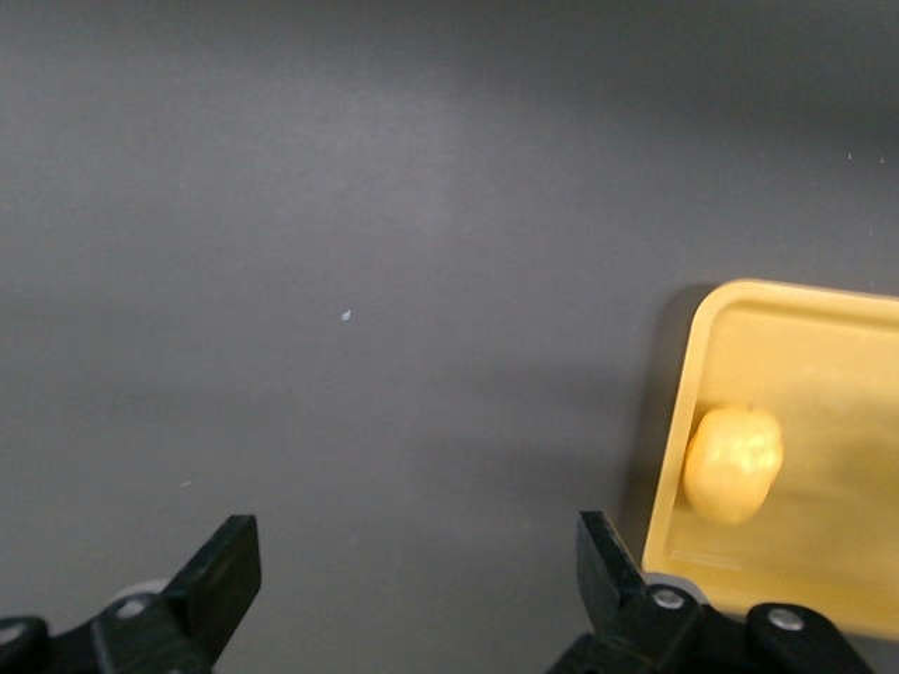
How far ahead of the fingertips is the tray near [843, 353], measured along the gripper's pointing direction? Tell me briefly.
Still 25.9 centimetres.

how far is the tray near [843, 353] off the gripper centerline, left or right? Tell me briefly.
Close to 31.2 centimetres to the right.

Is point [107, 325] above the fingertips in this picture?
Yes.

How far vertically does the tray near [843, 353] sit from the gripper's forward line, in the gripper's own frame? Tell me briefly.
Looks like 3.2 centimetres up.

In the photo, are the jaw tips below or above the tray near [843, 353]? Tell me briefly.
In the photo, the jaw tips are below the tray near [843, 353].

